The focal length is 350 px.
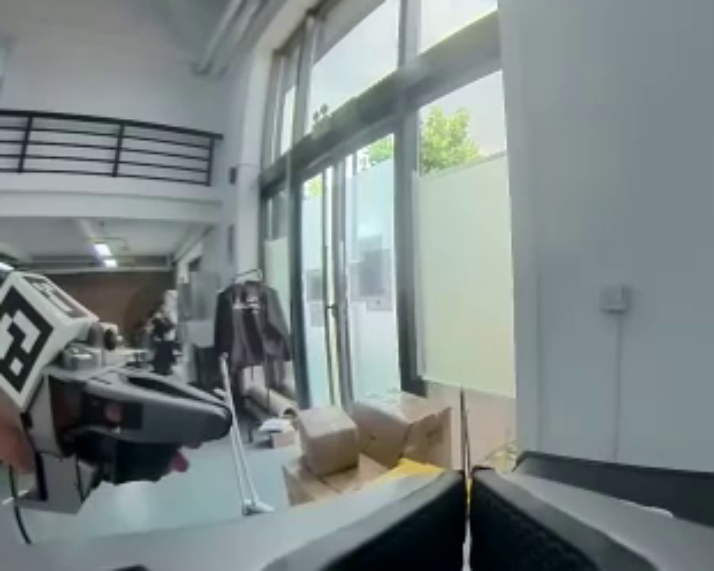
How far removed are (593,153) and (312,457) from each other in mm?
1630

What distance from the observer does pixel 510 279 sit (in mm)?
1525

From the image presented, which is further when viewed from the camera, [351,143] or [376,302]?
[351,143]

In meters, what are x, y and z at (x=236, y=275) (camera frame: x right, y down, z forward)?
(-1.373, -0.118, 4.090)

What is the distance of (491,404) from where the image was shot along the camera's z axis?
1.603m

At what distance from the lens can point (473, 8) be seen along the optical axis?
173.7 cm

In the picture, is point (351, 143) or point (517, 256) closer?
point (517, 256)

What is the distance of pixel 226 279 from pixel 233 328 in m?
1.303

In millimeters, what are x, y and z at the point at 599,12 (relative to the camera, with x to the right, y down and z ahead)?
(783, -1017, 858)

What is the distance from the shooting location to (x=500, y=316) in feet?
5.141

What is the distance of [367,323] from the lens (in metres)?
2.527

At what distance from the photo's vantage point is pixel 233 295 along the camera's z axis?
132.34 inches

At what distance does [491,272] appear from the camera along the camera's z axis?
1620mm

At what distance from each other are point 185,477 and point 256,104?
3.957m

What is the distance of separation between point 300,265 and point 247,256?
1081 millimetres

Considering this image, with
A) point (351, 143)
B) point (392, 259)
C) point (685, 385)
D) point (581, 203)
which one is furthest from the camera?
point (351, 143)

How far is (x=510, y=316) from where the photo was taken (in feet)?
4.983

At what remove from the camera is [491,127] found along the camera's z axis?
165.2 centimetres

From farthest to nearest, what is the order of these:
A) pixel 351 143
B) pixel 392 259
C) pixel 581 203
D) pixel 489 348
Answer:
pixel 351 143 > pixel 392 259 > pixel 489 348 > pixel 581 203

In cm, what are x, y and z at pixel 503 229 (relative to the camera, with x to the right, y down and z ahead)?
(69.0, -28.1, 156.3)

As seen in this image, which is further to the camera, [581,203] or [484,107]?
[484,107]

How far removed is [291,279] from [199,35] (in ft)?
11.840

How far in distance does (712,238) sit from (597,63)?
2.384ft
